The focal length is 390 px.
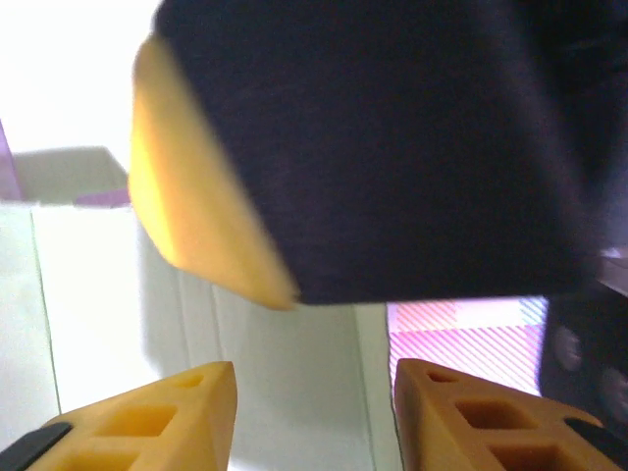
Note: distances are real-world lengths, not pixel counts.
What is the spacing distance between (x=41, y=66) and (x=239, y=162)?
0.132m

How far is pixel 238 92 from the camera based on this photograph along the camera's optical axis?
41 mm

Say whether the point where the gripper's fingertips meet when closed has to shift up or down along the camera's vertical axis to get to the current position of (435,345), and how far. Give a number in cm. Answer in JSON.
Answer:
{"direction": "down", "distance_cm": 12.2}

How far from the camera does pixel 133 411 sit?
7.1 cm

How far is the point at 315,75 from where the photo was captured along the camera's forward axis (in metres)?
0.040

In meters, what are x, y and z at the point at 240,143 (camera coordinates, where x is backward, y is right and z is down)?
(-0.043, -0.008, -0.010)

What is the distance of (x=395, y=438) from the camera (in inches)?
4.02

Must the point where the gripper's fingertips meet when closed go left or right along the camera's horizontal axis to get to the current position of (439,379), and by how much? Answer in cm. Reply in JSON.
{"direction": "right", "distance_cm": 2.5}

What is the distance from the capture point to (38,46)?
130mm

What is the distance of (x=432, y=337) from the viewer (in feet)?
1.831

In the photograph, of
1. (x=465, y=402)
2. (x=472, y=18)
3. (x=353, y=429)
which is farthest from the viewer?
(x=353, y=429)

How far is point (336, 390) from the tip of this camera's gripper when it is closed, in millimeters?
21

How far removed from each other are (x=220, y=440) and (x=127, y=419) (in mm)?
20

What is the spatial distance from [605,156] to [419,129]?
24mm

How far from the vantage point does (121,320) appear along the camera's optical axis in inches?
5.34

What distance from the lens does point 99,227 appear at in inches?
5.17

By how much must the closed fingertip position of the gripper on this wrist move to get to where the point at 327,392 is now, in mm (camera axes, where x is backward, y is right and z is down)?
(-20, 4, 10)

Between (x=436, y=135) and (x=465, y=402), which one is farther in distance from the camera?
(x=465, y=402)

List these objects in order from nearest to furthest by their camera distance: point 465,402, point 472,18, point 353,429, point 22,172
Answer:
point 472,18
point 465,402
point 353,429
point 22,172

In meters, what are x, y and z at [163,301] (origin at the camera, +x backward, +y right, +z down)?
(-0.133, -0.050, 0.022)

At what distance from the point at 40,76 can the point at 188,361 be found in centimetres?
11.2

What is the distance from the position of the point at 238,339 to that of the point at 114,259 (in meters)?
0.051

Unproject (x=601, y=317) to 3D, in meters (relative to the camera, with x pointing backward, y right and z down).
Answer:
(-0.087, 0.067, 0.018)

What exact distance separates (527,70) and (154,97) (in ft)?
0.128

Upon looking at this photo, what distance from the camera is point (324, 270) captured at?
45mm

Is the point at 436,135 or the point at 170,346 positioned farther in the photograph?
the point at 170,346

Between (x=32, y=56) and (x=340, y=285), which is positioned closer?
(x=340, y=285)
